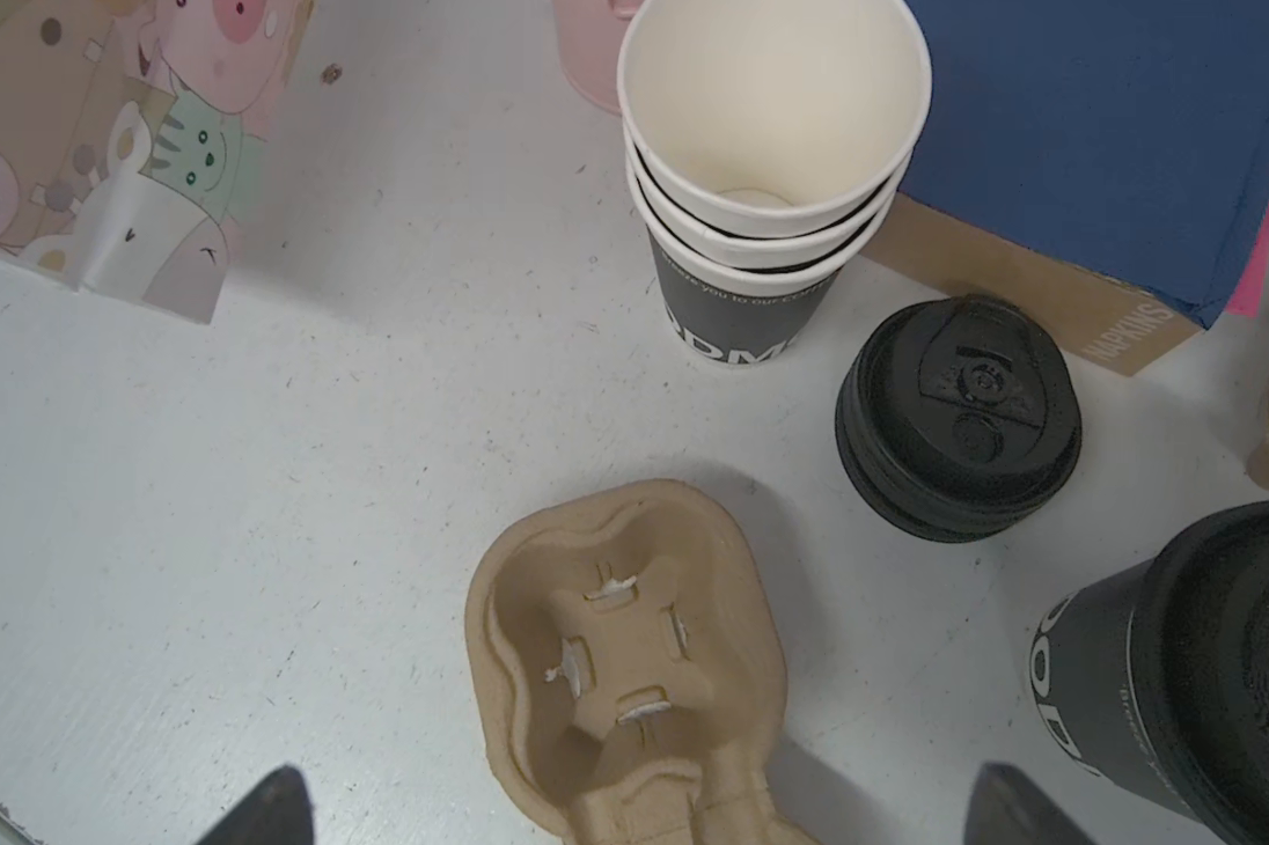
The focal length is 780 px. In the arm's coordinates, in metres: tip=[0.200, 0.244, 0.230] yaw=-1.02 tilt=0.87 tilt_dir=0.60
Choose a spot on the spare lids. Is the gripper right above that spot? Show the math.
Spare lids: pixel (954, 420)
Spot straight below the gripper: (630, 754)
Gap right in the picture ≈ 0.120 m
Gap up in the picture ≈ 0.106 m
Picture right, in the arm's axes = (cos(yaw), sin(yaw)) = (cos(-1.02), sin(-1.02)) = (0.523, -0.852)
Picture up, in the arm's axes = (-sin(yaw), cos(yaw)) = (0.852, 0.523)
Move = gap right * picture right + gap up * picture up = 0.120 * (0.523, -0.852) + 0.106 * (0.852, 0.523) = (0.153, -0.047) m
Target = tip + move = (0.200, 0.244) + (0.153, -0.047) = (0.353, 0.197) m
Length of the move = sqrt(0.153^2 + (-0.047)^2) = 0.160 m
Lined up (within 0.02 m)? 0.160 >= 0.02, so no
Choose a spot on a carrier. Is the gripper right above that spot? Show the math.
Carrier: pixel (633, 707)
Spot straight below the gripper: (630, 754)
Gap right in the picture ≈ 0.002 m
Gap up in the picture ≈ 0.014 m
Picture right, in the arm's axes = (cos(yaw), sin(yaw)) = (cos(-1.02), sin(-1.02)) = (0.523, -0.852)
Picture up, in the arm's axes = (-sin(yaw), cos(yaw)) = (0.852, 0.523)
Move = gap right * picture right + gap up * picture up = 0.002 * (0.523, -0.852) + 0.014 * (0.852, 0.523) = (0.013, 0.006) m
Target = tip + move = (0.200, 0.244) + (0.013, 0.006) = (0.213, 0.250) m
Length of the move = sqrt(0.013^2 + 0.006^2) = 0.014 m
Lined up (within 0.02 m)? 0.014 < 0.02, so yes
